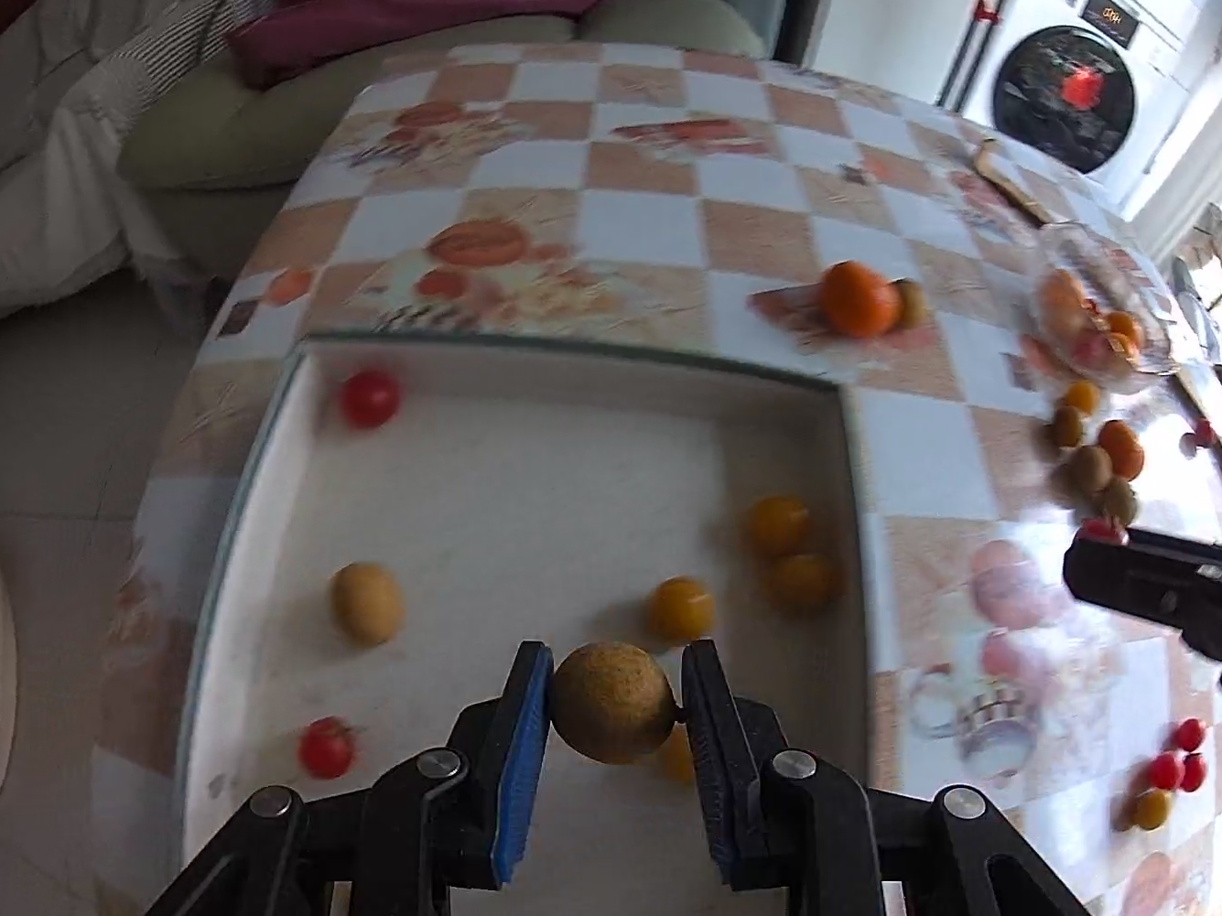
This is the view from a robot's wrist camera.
the white tray or the sofa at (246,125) farther away - the sofa
the round brown longan grip opening - 2.4 cm
